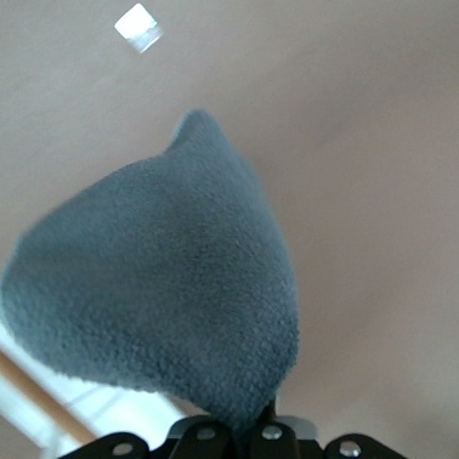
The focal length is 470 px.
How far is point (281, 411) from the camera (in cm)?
51.4
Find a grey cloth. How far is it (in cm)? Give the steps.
Pixel: (152, 284)
Edge pixels: (72, 376), (278, 228)
Size in the image = √((278 − 72)² + (376 − 228)²) = 254 px
Physical size ≈ 9.2 cm
Distance from the camera = focal length × physical size ÷ size in the image = 470 × 9.2 ÷ 254 = 17.0 cm
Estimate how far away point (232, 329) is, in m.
0.146
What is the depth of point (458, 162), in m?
0.519
